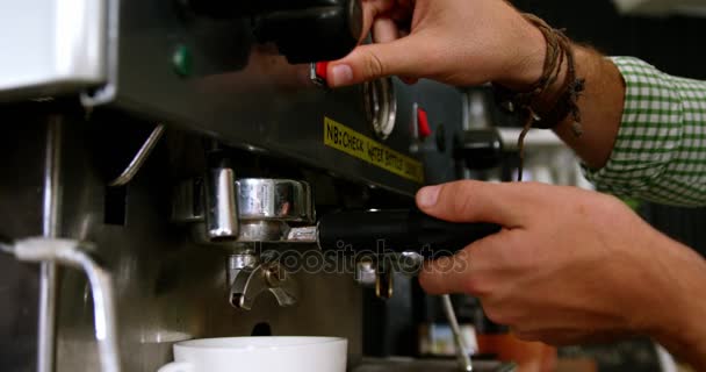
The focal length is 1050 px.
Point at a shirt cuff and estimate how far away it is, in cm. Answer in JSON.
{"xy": [641, 131], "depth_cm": 93.5}
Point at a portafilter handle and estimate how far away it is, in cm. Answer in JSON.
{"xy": [398, 233], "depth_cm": 61.6}
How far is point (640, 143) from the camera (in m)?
0.938
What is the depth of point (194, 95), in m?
0.526
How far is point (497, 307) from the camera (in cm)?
65.0
